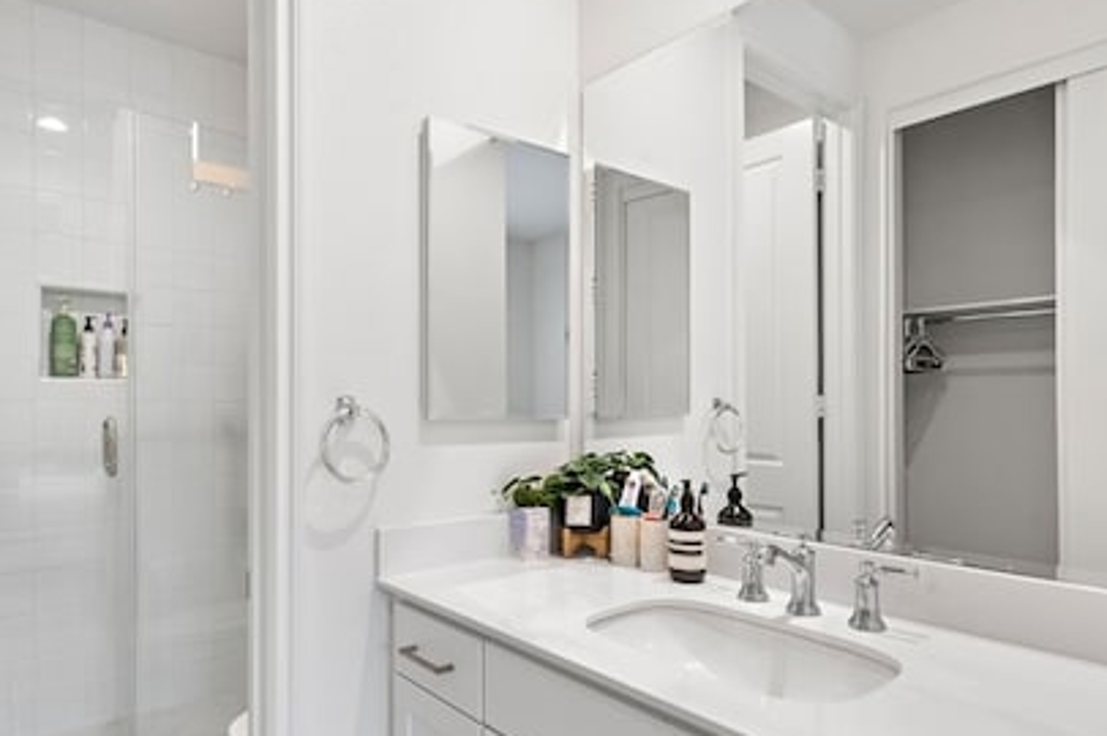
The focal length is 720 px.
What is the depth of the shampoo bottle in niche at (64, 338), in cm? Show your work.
Endpoints: (64, 307), (64, 377)
Physical size: about 23.0 cm
Apparent size = 377 - 307 = 70 px
Depth = focal length * physical size / apparent size = 720 * 23.0 / 70 = 236.6 cm
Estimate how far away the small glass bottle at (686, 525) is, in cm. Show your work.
Endpoints: (686, 479), (686, 583)
Physical size: about 19.6 cm
Apparent size = 583 - 479 = 104 px
Depth = focal length * physical size / apparent size = 720 * 19.6 / 104 = 135.7 cm
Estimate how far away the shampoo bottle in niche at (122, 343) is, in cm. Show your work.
Endpoints: (121, 316), (120, 378)
Physical size: about 20.7 cm
Apparent size = sqrt((121 - 120)^2 + (378 - 316)^2) = 62 px
Depth = focal length * physical size / apparent size = 720 * 20.7 / 62 = 240.4 cm
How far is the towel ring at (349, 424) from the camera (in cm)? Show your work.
Endpoints: (353, 396), (353, 485)
Physical size: about 16.6 cm
Apparent size = 485 - 396 = 89 px
Depth = focal length * physical size / apparent size = 720 * 16.6 / 89 = 134.3 cm
